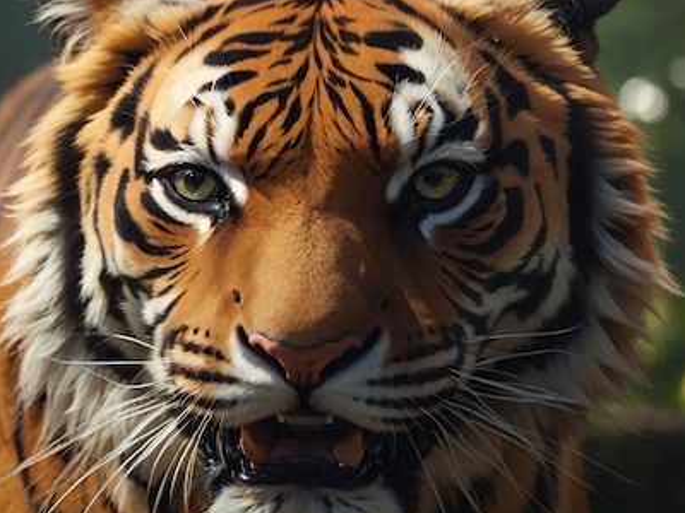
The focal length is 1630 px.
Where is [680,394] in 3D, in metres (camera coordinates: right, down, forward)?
(1.75, 0.71, 8.46)

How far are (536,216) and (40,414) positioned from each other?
3.11ft

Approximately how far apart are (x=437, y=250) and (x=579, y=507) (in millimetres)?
861

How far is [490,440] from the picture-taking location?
2780mm

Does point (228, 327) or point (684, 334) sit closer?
point (228, 327)

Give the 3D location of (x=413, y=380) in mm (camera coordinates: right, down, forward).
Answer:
(106, 186, 2441)

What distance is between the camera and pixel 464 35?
9.15 ft

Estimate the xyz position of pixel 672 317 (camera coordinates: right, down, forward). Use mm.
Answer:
(2138, 394, 10612)

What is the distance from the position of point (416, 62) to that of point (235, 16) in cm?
36

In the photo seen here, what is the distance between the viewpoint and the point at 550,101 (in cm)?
279

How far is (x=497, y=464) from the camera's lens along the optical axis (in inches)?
111

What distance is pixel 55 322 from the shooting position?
2.83 m

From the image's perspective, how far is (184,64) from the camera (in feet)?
9.01

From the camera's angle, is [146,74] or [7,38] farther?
[7,38]

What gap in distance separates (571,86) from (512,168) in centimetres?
25

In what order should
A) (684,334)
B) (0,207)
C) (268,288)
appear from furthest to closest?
(684,334), (0,207), (268,288)

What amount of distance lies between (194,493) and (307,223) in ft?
2.02

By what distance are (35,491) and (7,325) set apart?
31 centimetres

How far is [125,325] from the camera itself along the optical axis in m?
2.74

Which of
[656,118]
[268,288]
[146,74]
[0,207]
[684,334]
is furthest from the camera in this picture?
[656,118]

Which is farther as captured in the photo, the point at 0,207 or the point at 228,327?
the point at 0,207

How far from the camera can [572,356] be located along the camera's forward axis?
280cm

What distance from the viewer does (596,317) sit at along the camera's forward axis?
281 centimetres
